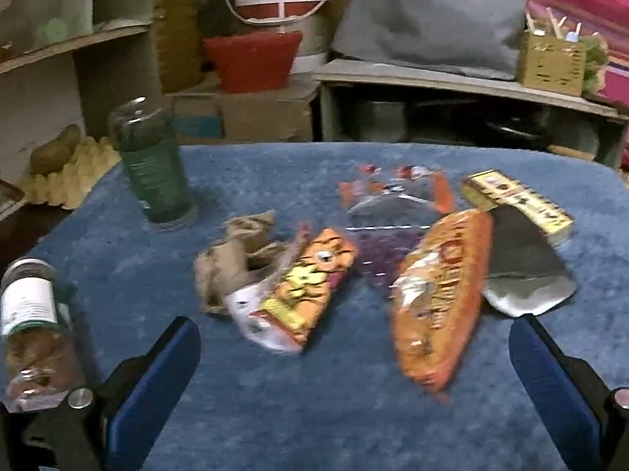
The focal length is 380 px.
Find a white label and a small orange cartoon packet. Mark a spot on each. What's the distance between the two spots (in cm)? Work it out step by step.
White label: pixel (34, 306), depth ≈ 17.5 cm
Small orange cartoon packet: pixel (296, 304), depth ≈ 23.0 cm
Gap across the image ≈ 17.1 cm
Depth gap = 23.0 - 17.5 = 5.5 cm
Total distance = √(gap across the image² + depth gap²) = √(17.1² + 5.5²) = 18.0 cm
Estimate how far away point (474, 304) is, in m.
0.221
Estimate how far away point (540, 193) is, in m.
0.401
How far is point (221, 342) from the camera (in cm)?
22.9
